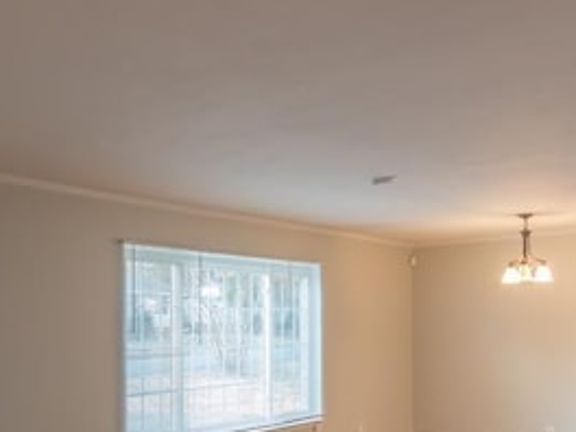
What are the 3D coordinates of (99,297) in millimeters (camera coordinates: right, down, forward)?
(-1365, 598, 5081)

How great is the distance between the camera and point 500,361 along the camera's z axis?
25.3 ft

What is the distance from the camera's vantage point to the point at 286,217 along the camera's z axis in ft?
21.0

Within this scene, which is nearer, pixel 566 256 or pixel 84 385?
pixel 84 385

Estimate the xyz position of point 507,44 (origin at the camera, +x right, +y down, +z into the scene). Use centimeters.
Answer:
(73, -56, 249)

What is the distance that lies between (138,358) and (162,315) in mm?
406

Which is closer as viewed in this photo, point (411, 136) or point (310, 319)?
point (411, 136)

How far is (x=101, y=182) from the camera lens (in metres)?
4.79

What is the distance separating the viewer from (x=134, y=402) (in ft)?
17.1

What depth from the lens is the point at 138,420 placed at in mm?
5229

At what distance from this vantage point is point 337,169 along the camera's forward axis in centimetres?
439

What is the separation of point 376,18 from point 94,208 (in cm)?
336

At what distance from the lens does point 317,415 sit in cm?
690

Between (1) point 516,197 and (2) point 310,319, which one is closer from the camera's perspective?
(1) point 516,197

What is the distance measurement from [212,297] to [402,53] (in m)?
3.77

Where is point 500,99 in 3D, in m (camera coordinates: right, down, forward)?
(0.88, -0.47, 3.06)

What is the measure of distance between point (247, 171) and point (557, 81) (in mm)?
2064

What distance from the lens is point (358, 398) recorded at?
752 cm

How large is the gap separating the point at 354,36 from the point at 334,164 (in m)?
1.89

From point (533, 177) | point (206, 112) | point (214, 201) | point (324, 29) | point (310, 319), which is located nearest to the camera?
point (324, 29)

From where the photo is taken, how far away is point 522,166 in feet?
14.2

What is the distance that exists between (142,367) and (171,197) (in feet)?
4.29

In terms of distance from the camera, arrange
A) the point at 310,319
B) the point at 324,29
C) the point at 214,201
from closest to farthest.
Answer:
the point at 324,29 → the point at 214,201 → the point at 310,319
